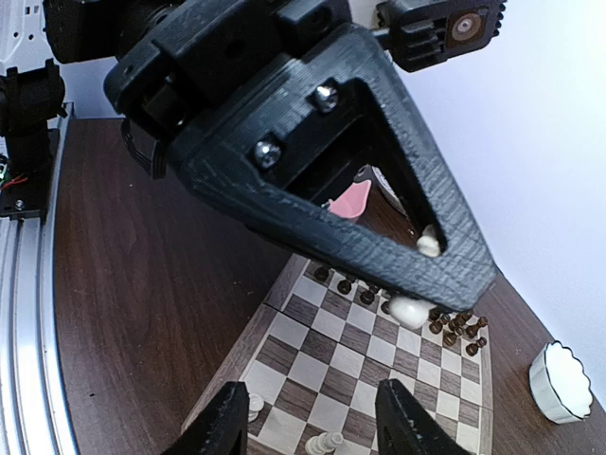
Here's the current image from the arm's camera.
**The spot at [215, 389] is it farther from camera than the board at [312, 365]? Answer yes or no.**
no

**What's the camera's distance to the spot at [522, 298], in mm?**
531

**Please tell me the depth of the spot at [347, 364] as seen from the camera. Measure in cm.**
27.7

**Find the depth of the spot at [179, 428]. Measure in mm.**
203

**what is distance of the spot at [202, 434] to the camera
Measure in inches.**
2.4

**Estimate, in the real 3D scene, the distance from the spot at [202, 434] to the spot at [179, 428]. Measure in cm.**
19.5

